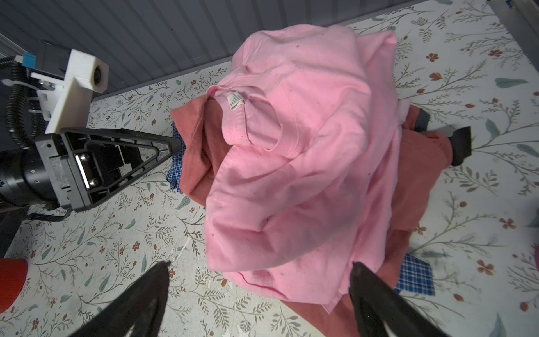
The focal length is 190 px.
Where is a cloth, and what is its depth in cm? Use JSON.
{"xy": [298, 201], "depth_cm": 15.4}
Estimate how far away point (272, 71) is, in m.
0.209
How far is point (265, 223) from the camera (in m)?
0.160
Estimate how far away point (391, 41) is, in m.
0.231
